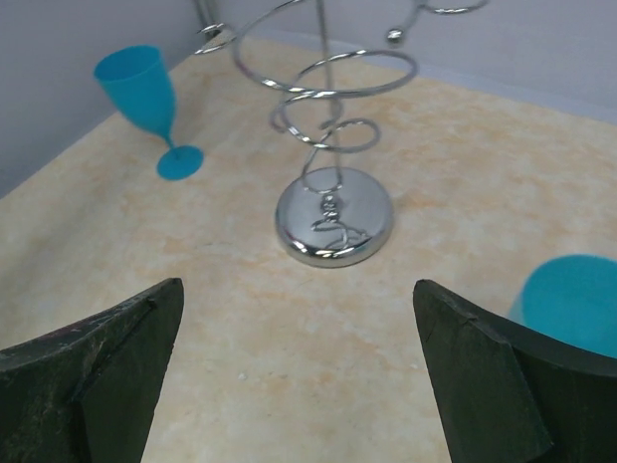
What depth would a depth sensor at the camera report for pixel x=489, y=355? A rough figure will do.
9cm

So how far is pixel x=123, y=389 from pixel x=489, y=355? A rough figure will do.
9cm

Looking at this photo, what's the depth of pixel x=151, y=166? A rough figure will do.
60cm

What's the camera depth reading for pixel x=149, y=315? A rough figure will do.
12cm

